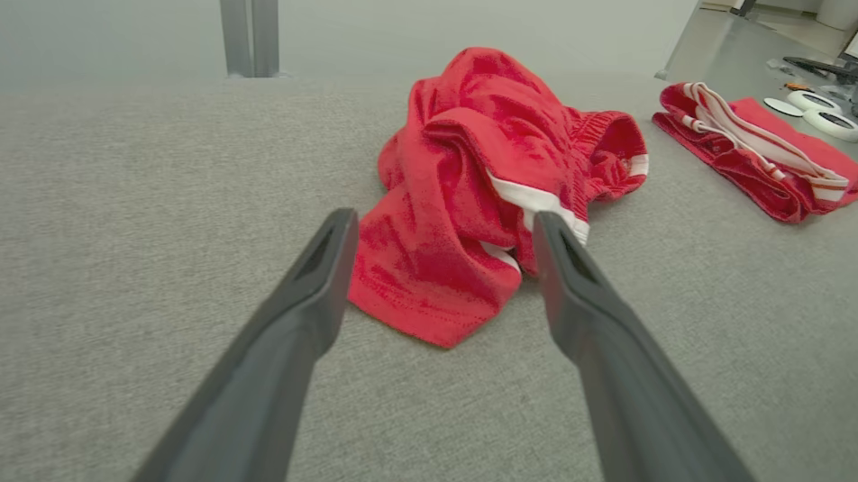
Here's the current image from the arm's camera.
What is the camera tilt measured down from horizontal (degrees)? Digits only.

44

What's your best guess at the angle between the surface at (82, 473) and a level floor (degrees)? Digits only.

0

